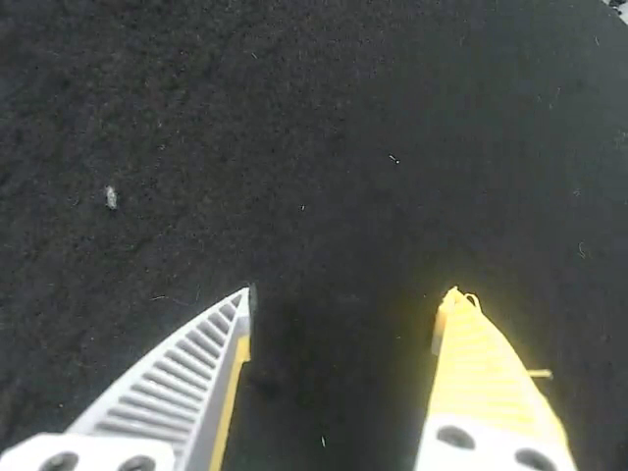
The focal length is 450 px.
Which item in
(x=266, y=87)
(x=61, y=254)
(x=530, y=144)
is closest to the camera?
(x=61, y=254)

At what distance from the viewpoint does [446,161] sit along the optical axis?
24.3 cm

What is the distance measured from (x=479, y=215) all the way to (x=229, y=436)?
0.167m

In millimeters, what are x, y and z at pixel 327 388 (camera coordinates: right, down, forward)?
(11, 69, 196)

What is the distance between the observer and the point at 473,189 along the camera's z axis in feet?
0.804

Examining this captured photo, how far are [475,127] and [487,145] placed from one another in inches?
0.49

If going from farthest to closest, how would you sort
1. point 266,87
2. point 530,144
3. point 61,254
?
point 530,144 > point 266,87 > point 61,254

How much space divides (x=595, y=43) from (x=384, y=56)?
0.172 metres

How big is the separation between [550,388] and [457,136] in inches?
5.62

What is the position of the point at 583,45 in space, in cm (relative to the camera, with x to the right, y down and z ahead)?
(18.9, -12.4, 30.0)

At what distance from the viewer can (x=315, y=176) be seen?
214 millimetres

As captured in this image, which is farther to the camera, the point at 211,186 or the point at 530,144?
the point at 530,144

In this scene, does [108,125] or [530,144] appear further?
[530,144]

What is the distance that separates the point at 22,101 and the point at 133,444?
0.517ft

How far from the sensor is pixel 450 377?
0.095 meters

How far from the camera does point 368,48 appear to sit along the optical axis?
240mm

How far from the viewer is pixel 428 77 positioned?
0.821ft

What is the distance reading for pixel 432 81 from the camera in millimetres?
250

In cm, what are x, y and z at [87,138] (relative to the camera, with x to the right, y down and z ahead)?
(-8.7, -3.7, 18.2)

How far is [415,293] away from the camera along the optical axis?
220 millimetres

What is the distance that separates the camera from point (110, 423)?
0.082m

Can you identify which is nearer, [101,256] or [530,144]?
[101,256]

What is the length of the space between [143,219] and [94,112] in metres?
0.049
